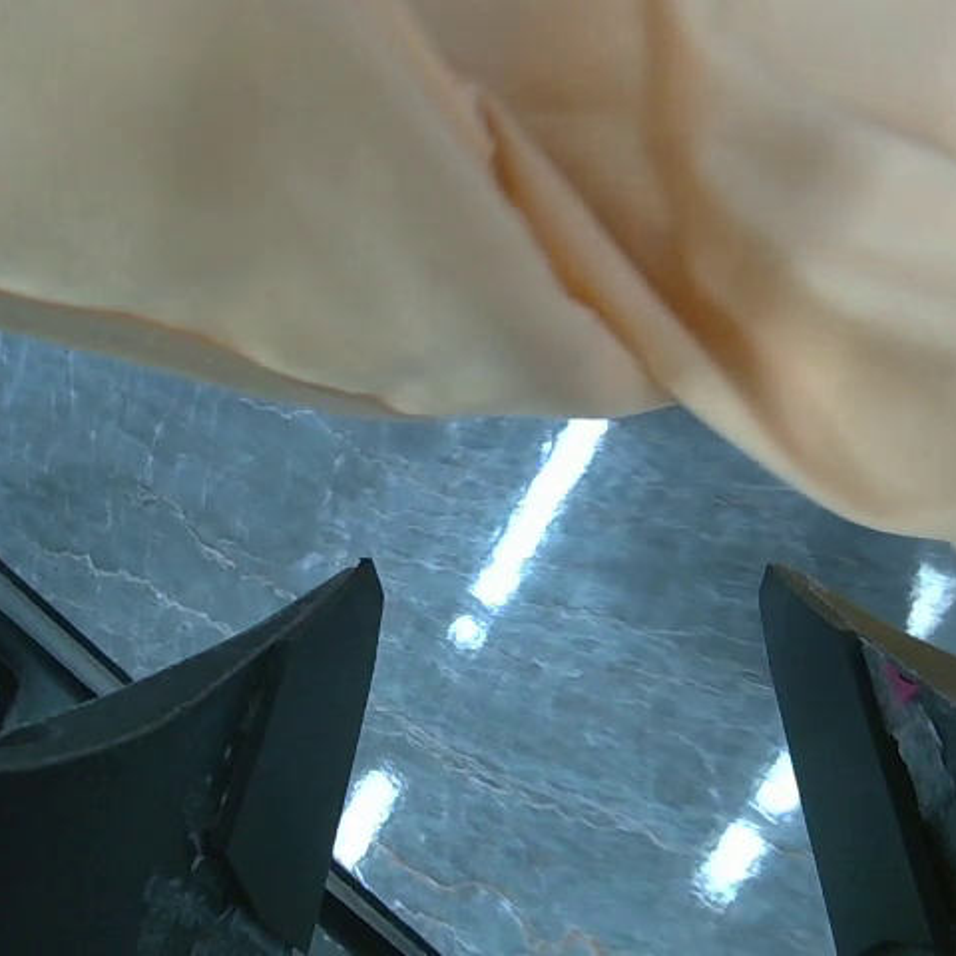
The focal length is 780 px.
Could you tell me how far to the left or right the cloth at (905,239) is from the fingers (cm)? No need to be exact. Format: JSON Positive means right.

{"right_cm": 8}

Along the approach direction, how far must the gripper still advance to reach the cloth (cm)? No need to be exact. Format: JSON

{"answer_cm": 9}

